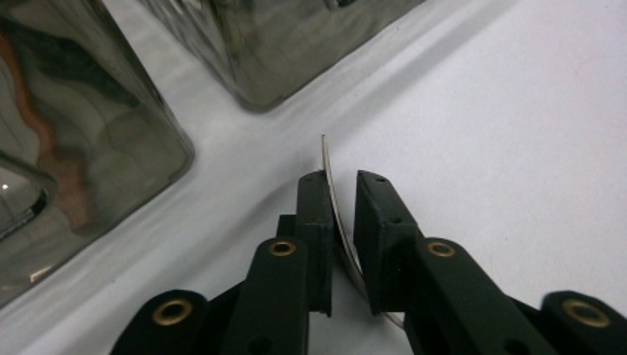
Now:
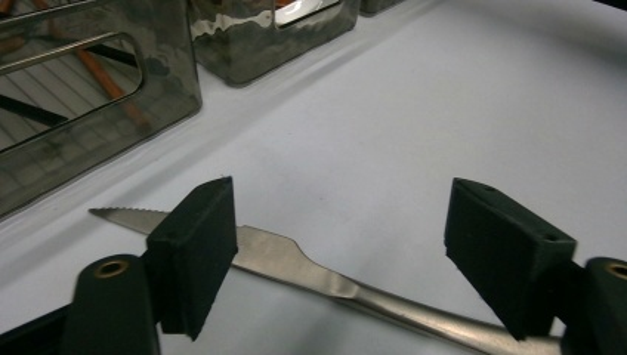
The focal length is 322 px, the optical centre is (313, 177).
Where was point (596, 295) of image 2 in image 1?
on the gripper
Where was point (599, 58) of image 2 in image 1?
out of view
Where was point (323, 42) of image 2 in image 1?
[416, 2]
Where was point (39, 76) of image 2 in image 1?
out of view
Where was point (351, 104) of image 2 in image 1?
[453, 155]
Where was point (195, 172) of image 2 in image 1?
hidden
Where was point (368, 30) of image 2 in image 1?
out of view
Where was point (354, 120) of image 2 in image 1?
[455, 196]
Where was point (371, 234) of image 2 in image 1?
out of view
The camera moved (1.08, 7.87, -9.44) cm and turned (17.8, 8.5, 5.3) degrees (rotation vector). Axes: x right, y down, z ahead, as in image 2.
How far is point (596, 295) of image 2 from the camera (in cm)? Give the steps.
In image 1: it moves with the camera, so can't triangulate
Depth by eye ≈ 5.8 cm
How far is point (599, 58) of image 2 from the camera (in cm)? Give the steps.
In image 1: out of view, so can't triangulate
Depth by eye ≈ 31.8 cm
